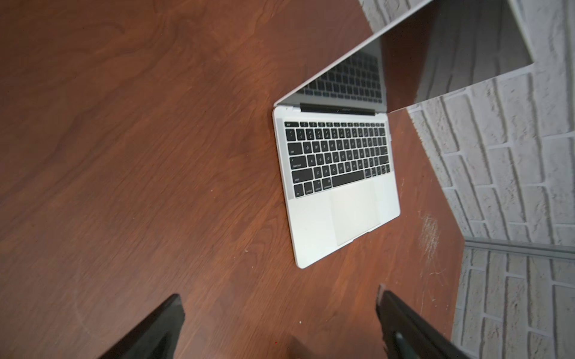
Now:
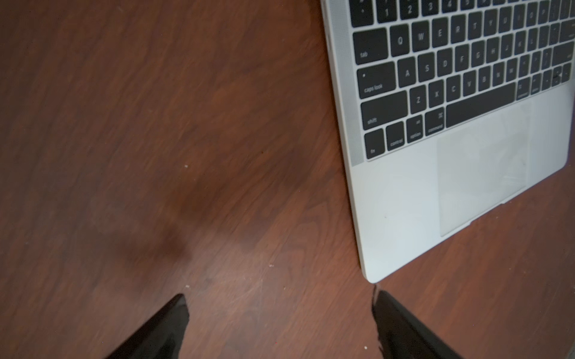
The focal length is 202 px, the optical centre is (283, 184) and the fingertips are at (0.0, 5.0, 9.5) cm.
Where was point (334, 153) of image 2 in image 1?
[279, 193]
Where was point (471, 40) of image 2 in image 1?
[338, 150]
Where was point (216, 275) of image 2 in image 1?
[217, 251]
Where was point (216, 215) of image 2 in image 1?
[222, 217]
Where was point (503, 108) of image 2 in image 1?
[360, 181]
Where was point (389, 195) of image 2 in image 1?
[308, 218]
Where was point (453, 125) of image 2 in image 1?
[336, 186]
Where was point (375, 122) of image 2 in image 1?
[298, 180]
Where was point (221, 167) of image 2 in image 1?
[226, 193]
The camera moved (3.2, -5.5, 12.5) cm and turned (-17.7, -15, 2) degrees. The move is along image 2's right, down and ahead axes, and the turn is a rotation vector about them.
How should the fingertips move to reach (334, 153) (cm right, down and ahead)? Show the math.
Match in image 1: (279, 193)
Lens distortion: small, but non-square pixels can throw off triangulation
Estimated depth ≈ 13.8 cm
Right of the camera = (x − centre x) × depth ÷ focal length = (334 − 283) × 13.8 ÷ 202 = 3.5 cm
Down from the camera = (y − centre y) × depth ÷ focal length = (153 − 184) × 13.8 ÷ 202 = -2.1 cm
Offset = (right, down, depth) − fingertips = (3.5, -2.1, 13.8) − (0.0, 5.0, 9.5) = (3.5, -7.1, 4.3) cm
Would closing now pinch that exact spot? no
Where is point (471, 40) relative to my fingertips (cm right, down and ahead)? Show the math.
Match in image 1: (338, 150)
Lens distortion: small
Corrected for the turn = (338, 150) rotated by (17.7, 15, -2) degrees = (409, 67)
Shift in x = 409 − 471 = -62 px
Pixels from centre = 409 − 283 = 126 px
Depth = (focal length × move right − pixels from centre × move ahead) ÷ shift = (202 × 3.2 − 126 × 12.5) ÷ (-62) = (646.4 − 1575) ÷ (-62) = -928.6 ÷ (-62) = 15.0 cm
Right of the camera ≈ 14.0 cm
Down from the camera ≈ -10.0 cm
Offset = (right, down, depth) − fingertips = (14.0, -10.0, 15.0) − (0.0, 5.0, 9.5) = (14.0, -15.0, 5.5) cm
Would closing now pinch that exact spot? no
